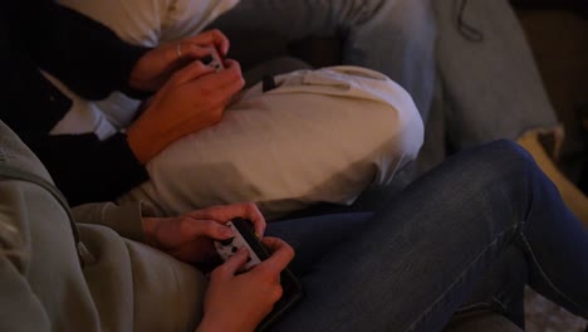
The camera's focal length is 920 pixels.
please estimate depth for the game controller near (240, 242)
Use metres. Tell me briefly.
About 1.25 m.
